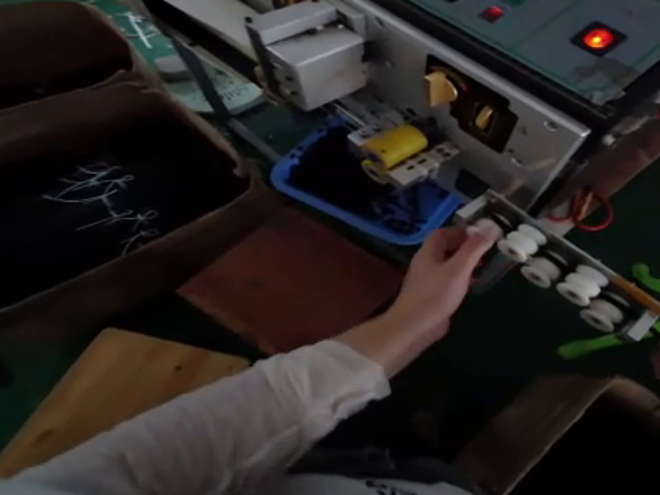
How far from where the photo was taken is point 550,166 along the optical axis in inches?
13.67

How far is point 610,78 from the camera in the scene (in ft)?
0.893

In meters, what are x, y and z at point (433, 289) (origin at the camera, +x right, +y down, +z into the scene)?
(0.080, 0.042, 0.385)

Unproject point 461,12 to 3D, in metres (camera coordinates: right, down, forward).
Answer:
(0.091, -0.230, 0.319)

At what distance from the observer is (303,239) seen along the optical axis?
94.0cm

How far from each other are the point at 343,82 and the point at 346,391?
313 mm

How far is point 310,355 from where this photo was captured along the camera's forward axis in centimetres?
37.6

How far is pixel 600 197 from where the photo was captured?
1.876ft

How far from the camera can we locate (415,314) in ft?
1.265

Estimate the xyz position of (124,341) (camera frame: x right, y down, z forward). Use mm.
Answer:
(-296, 175, 946)

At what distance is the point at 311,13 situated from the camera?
36.8 centimetres

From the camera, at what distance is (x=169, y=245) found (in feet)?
3.737

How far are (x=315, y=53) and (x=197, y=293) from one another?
608mm

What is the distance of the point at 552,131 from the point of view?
0.308 meters
